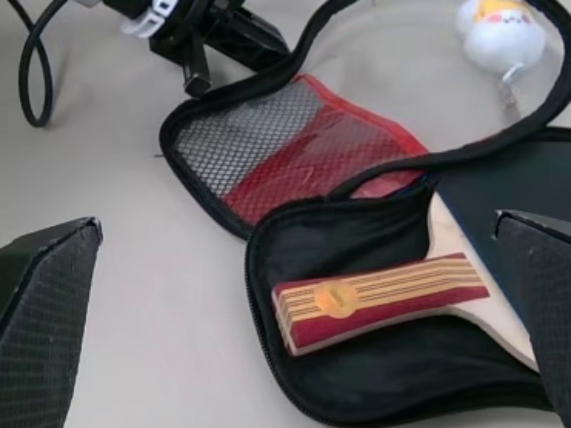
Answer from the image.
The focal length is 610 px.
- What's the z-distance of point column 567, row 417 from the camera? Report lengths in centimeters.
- Approximately 8.9cm.
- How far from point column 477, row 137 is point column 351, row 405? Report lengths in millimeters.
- Approximately 192mm.
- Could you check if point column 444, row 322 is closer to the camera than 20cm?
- No.
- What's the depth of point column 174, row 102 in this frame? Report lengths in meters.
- Approximately 0.382m.
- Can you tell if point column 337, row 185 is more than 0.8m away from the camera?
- No.
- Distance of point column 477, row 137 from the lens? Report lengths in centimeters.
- Approximately 37.6cm.
